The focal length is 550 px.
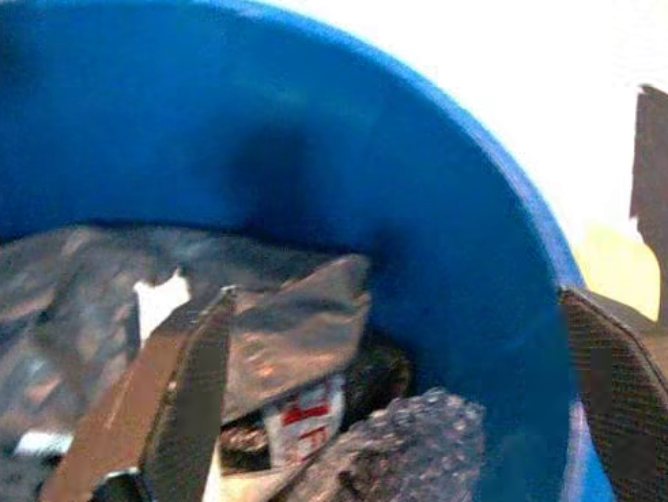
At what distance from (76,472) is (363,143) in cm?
21.4

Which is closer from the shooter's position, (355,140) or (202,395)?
(202,395)

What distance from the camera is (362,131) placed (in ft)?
0.849

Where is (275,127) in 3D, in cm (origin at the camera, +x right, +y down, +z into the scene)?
(-2.9, -6.2, 27.3)

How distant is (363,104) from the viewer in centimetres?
24.9

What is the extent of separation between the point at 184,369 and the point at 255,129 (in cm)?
21.0

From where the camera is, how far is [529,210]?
198 millimetres

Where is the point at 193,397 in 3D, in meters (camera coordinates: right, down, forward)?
(-0.021, 0.022, 0.085)

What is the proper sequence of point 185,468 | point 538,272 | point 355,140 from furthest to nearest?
point 355,140
point 538,272
point 185,468

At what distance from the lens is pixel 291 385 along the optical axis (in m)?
0.241

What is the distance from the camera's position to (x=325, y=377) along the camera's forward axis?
0.250 m

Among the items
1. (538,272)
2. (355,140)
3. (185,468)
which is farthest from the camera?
(355,140)

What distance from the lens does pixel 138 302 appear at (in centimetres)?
25.7

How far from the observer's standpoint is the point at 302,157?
0.925 feet

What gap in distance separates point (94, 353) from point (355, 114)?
0.510ft

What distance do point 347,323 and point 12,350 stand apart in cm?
14.0

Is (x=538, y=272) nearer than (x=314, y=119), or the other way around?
(x=538, y=272)

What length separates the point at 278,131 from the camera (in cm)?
27.4

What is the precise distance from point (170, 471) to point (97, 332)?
187mm

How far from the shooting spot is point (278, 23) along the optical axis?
238mm

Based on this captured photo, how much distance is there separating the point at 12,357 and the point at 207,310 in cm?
17.0

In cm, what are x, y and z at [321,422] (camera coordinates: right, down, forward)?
(-0.6, 7.8, 25.5)

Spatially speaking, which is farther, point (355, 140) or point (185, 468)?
point (355, 140)
